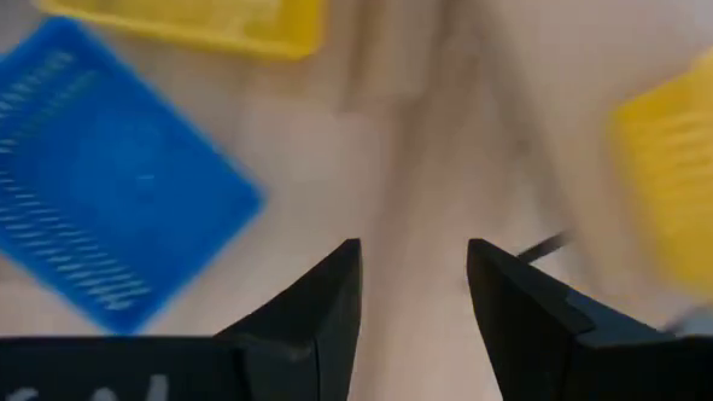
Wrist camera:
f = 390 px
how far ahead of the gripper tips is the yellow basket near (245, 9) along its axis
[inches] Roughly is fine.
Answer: It's 9in.
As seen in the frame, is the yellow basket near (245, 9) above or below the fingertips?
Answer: The yellow basket near (245, 9) appears above the fingertips in the frame.
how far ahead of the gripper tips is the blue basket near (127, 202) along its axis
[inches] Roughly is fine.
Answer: It's 6in.
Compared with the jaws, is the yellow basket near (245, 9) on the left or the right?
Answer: I'm going with left.
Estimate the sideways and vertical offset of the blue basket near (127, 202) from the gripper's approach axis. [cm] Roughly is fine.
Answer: The sideways and vertical offset from the gripper's axis to the blue basket near (127, 202) is 19cm to the left and 5cm down.
